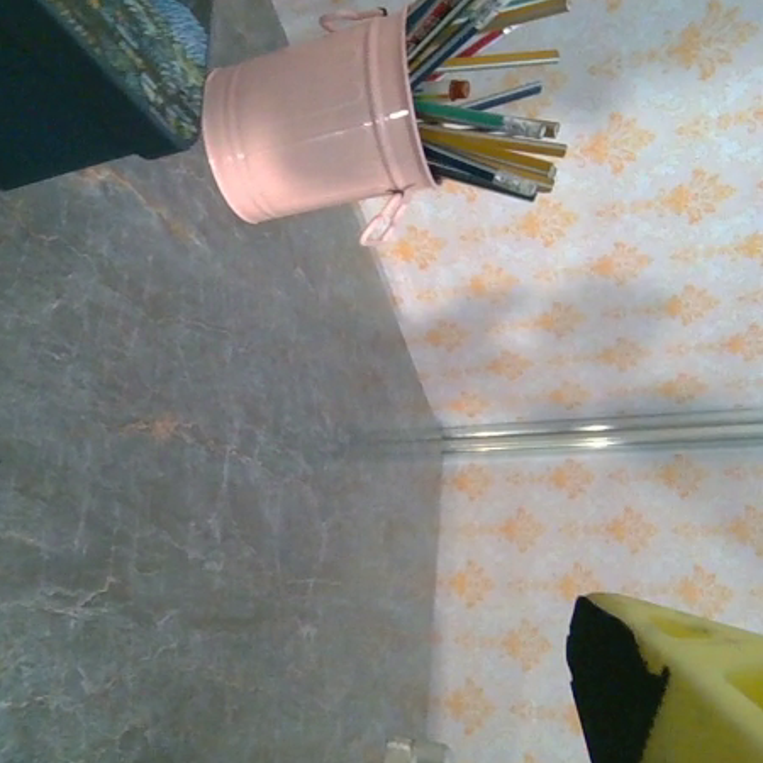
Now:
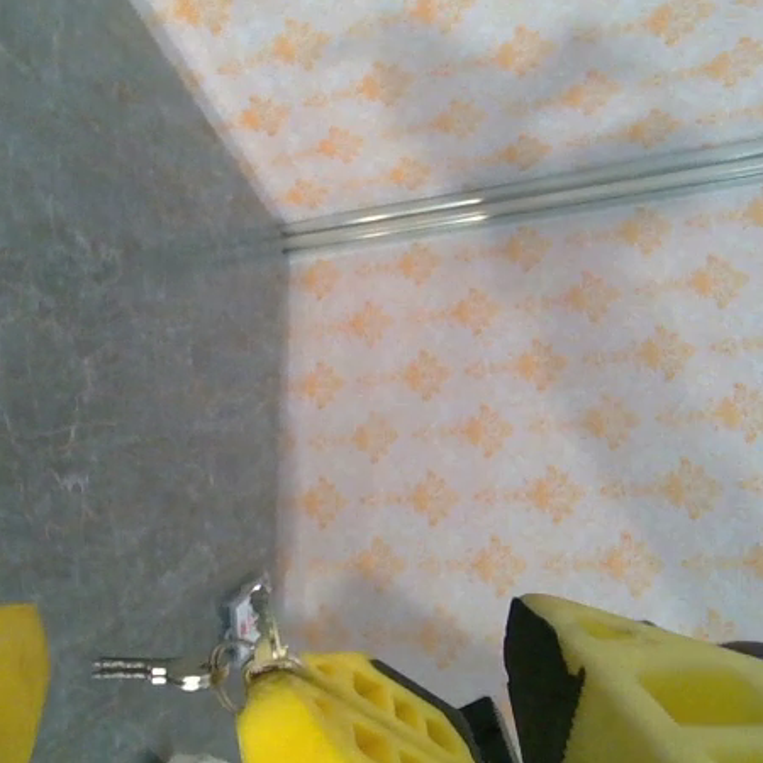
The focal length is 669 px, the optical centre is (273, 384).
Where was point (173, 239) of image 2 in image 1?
[378, 431]
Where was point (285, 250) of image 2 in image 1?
[443, 451]
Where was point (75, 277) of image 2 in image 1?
[323, 452]
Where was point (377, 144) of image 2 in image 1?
[543, 368]
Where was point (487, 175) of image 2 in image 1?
[643, 404]
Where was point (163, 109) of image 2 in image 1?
[379, 324]
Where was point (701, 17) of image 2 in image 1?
out of view
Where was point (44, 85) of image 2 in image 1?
[320, 301]
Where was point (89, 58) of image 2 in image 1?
[343, 283]
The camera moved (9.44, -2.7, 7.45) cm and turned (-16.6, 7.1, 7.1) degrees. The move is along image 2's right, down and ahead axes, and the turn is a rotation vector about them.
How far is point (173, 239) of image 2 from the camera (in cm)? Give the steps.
Match in image 1: (378, 431)
Lens distortion: small
Without the rotation = (378, 431) rotated by (16.6, -7.1, -7.1) degrees = (288, 227)
Shift in x = 288 − 173 = 115 px
Pixels from centre = 288 − 273 = 15 px
Depth = (focal length × move right − pixels from centre × move ahead) / shift = (669 × 9.44 − 15 × 7.45) / 115 = (6315.36 − 111.75) / 115 = 6203.61 / 115 = 53.9 cm
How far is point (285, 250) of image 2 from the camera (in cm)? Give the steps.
Match in image 1: (443, 451)
Lens distortion: small
Without the rotation = (443, 451) rotated by (16.6, -7.1, -7.1) degrees = (354, 240)
Shift in x = 354 − 285 = 69 px
Pixels from centre = 354 − 273 = 81 px
Depth = (focal length × move right − pixels from centre × move ahead) / shift = (669 × 9.44 − 81 × 7.45) / 69 = (6315.36 − 603.45) / 69 = 5711.91 / 69 = 82.8 cm
